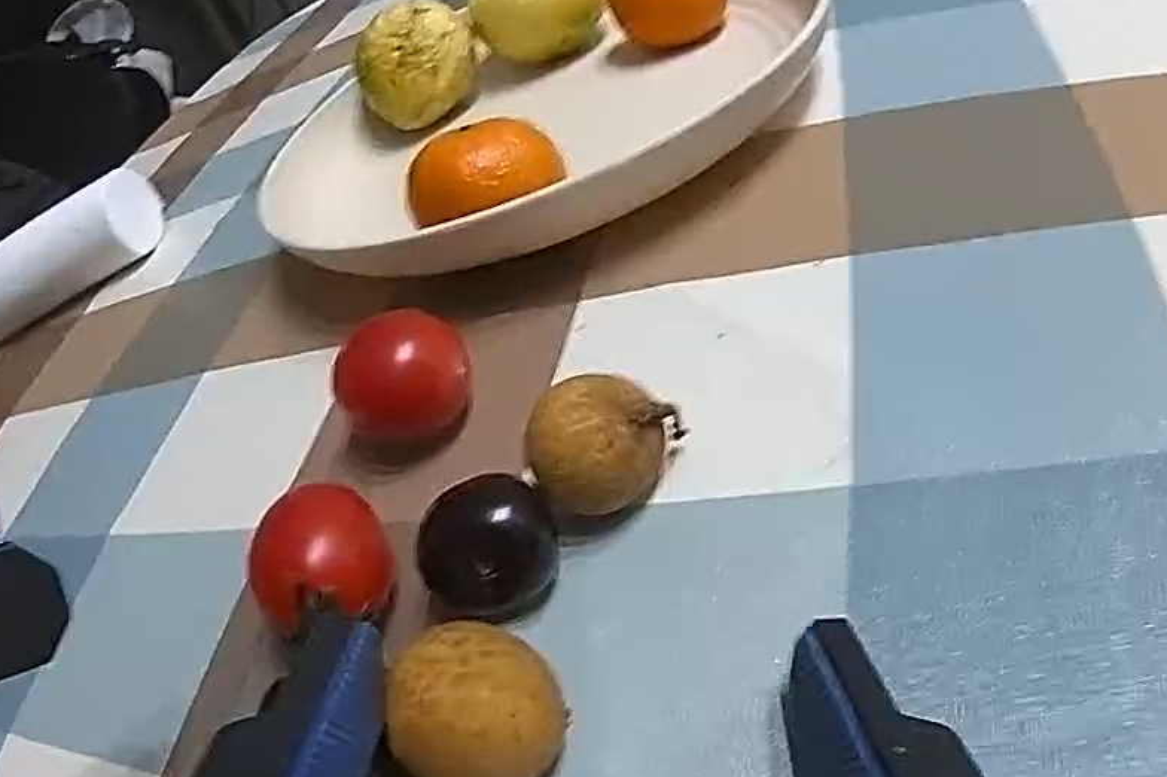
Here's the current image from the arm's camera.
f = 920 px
> From which side should air be blown at the red tomato at (402, 372) to move it toward the photo's middle, left or right?
Left
> Want the red tomato at (402, 372) closer to the image centre? Push it from which side, left or right?
Left
> If a portrait-mode effect kept the foreground crisp and blurred the background, which of the rough tan round fruit at (477, 715) or the orange at (484, 164) would end up blurrier?
The orange
